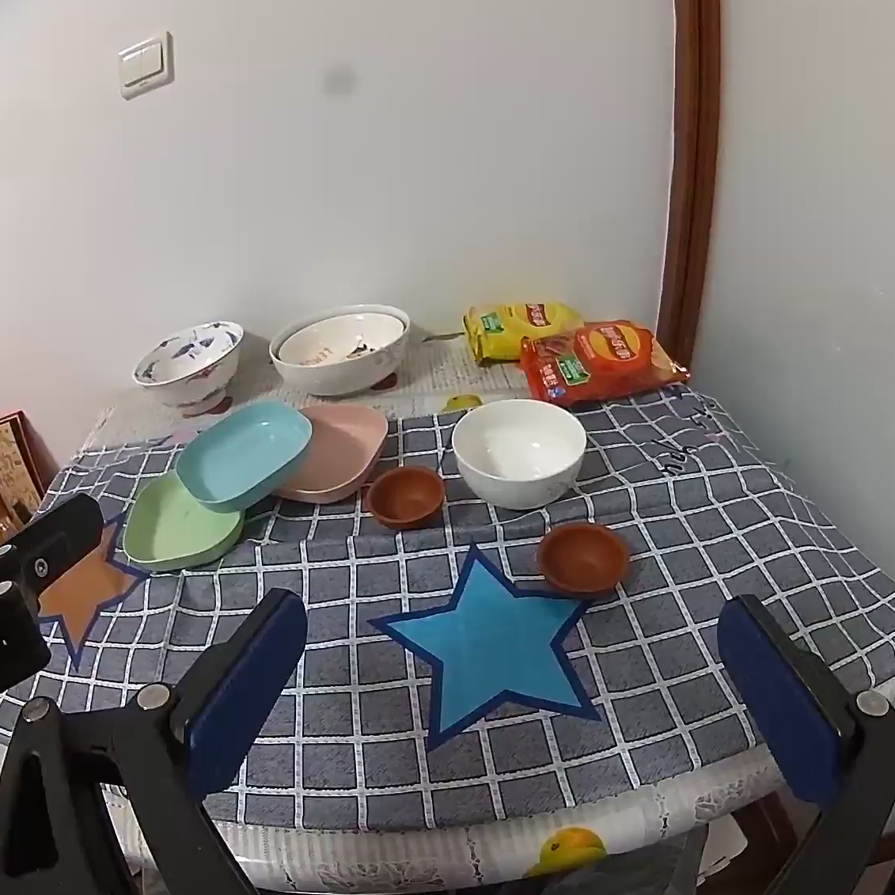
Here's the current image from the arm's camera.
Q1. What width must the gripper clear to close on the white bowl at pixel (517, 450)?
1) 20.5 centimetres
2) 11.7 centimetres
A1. 2

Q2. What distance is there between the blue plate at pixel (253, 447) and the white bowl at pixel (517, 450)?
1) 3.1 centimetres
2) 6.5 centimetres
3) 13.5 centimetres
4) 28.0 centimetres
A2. 4

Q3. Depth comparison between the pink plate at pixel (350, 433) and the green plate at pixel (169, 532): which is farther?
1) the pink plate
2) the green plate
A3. 1

